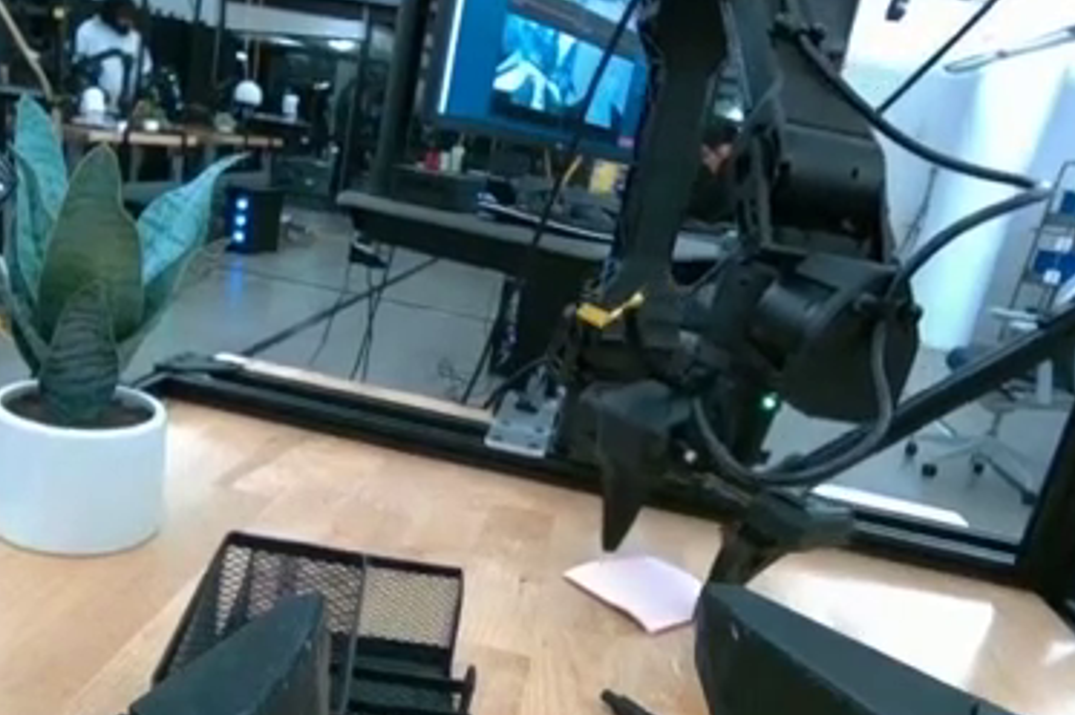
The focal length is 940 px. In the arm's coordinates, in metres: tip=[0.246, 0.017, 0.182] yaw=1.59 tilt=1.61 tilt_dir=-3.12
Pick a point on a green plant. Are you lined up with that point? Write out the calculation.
Green plant: at (99, 263)
Where the gripper would land if lowered straight down: below the picture
Offset right in the picture ~ -0.171 m
Offset up in the picture ~ 0.377 m
Picture right, in the arm's axes = (cos(yaw), sin(yaw)) = (cos(1.59), sin(1.59)) = (-0.019, 1.000)
Picture up, in the arm's axes = (-sin(yaw), cos(yaw)) = (-1.000, -0.019)
Move = offset right * picture right + offset up * picture up = -0.171 * (-0.019, 1.000) + 0.377 * (-1.000, -0.019) = (-0.374, -0.178) m
Target = tip + move = (0.246, 0.017) + (-0.374, -0.178) = (-0.128, -0.161) m
Length of the move = sqrt((-0.374)**2 + (-0.178)**2) = 0.414 m
Lined up (within 0.02 m)? 0.414 >= 0.02, so no
